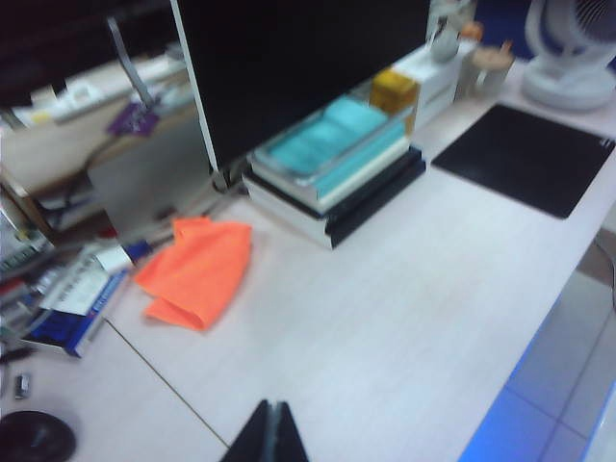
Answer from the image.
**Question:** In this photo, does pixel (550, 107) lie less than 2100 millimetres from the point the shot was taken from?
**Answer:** Yes

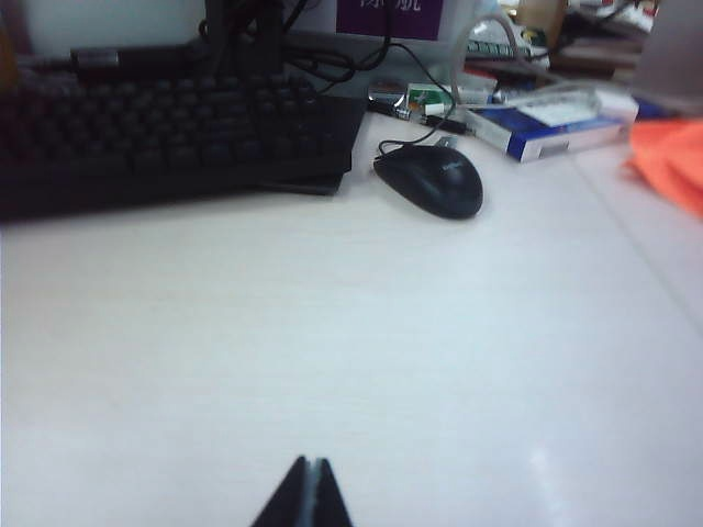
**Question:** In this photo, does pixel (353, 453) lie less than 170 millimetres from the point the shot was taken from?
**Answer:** No

